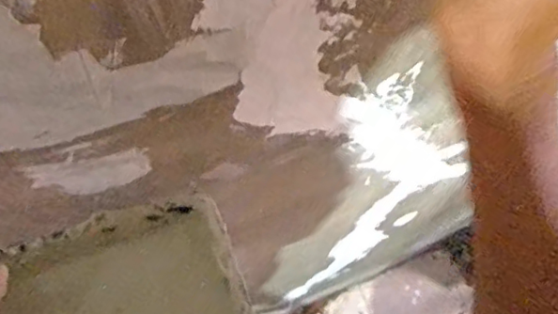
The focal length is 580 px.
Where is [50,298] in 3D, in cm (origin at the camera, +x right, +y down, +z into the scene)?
(-17.0, 10.5, 43.5)

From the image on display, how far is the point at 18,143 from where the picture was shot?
17.45 inches

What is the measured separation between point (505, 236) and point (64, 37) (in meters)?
0.27

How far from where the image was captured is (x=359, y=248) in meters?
1.71

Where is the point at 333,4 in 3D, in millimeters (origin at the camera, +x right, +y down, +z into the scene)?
(40, -113, 428)

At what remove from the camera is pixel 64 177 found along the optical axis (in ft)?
1.72

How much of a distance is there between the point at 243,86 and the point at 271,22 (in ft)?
0.28

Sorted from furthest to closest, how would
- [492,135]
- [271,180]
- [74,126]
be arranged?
[271,180], [74,126], [492,135]

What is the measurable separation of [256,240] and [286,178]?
29.0 centimetres

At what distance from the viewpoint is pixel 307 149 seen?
724 mm

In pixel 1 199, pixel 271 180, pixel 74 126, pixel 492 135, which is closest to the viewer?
pixel 492 135

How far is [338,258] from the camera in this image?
174.0 centimetres

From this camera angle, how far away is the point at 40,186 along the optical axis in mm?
523

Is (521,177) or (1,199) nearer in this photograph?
(521,177)

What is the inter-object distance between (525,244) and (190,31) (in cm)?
24.6

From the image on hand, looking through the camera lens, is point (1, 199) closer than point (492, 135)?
No

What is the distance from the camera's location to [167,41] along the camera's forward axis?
392 mm

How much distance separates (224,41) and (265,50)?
42 millimetres

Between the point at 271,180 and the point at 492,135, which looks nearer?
the point at 492,135

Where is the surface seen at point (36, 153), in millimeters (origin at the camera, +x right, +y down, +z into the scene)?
(-194, -3, 466)

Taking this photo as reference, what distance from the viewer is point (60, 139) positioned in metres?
0.46

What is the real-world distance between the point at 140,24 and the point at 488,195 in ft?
0.76

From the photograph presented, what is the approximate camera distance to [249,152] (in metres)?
0.64
